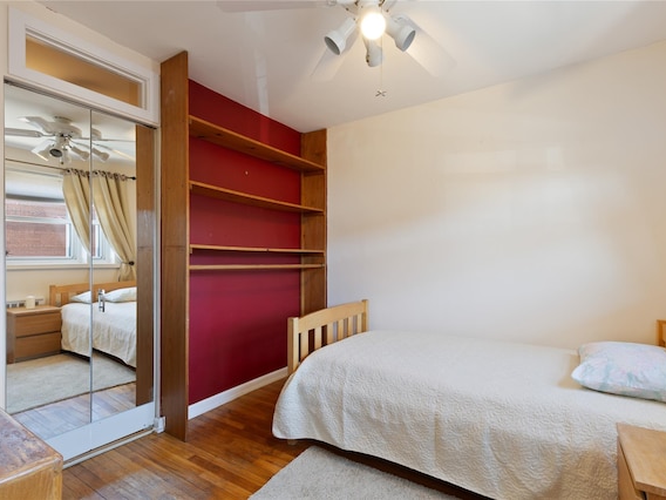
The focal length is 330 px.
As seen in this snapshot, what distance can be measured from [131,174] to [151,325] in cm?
105

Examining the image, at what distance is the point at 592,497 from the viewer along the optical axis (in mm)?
1297

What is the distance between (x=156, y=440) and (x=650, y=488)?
8.24 feet

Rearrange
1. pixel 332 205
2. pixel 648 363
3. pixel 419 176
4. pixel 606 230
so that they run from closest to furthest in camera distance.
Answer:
1. pixel 648 363
2. pixel 606 230
3. pixel 419 176
4. pixel 332 205

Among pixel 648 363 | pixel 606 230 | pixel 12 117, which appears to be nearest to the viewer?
pixel 648 363

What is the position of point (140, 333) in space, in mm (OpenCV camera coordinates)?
(-1325, 577, 2353)

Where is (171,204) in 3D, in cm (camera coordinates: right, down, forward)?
(-109, -31, 231)

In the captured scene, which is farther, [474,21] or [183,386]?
[183,386]

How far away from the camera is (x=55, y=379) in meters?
2.02

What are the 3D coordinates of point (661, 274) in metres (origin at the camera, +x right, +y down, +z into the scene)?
(2.06, 0.15, 2.02)

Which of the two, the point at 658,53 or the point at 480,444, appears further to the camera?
the point at 658,53

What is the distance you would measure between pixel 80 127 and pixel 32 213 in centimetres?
58

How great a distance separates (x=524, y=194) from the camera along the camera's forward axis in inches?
96.7

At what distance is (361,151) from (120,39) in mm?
2023

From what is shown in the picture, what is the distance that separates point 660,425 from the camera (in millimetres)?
1280

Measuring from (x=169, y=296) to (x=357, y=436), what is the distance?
152 cm

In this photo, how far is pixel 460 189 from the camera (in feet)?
8.95

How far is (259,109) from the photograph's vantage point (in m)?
3.10

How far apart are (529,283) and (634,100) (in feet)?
4.46

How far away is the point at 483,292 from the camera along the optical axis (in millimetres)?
2614

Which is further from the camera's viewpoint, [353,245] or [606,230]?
[353,245]

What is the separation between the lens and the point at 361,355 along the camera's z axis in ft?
6.95

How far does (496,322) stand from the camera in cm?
256
